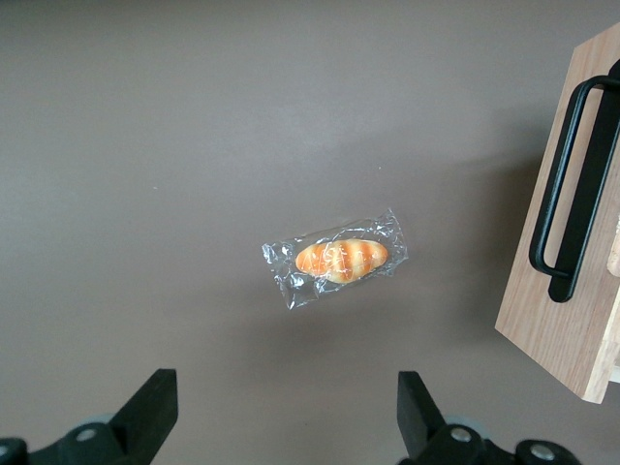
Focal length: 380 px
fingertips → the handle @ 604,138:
12 in
